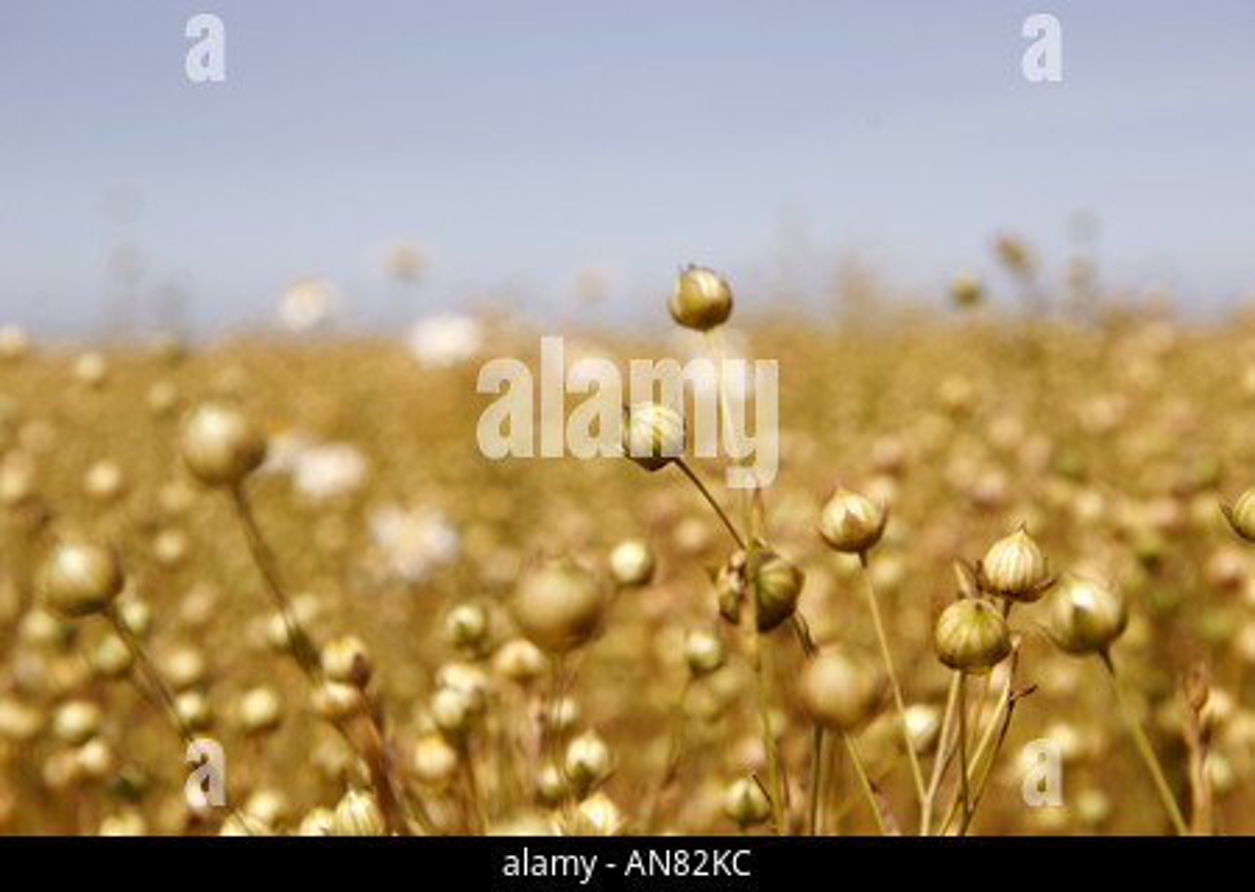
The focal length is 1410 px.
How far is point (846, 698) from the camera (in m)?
0.12
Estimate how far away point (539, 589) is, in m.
0.12
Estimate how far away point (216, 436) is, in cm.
13.7
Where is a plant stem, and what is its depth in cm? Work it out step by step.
Pixel: (893, 675)
Endpoints: (860, 553), (921, 806)
Span in the image = sqrt((921 - 860)^2 + (806 - 553)^2) = 260 px
Actual span ≈ 2.6 cm
Distance from the camera = focal length * actual span / span in the image = 1410 * 2.6 / 260 = 14.1 cm
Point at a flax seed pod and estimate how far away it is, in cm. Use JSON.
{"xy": [221, 444], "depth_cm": 13.8}
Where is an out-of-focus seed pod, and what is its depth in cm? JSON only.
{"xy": [559, 606], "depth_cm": 12.4}
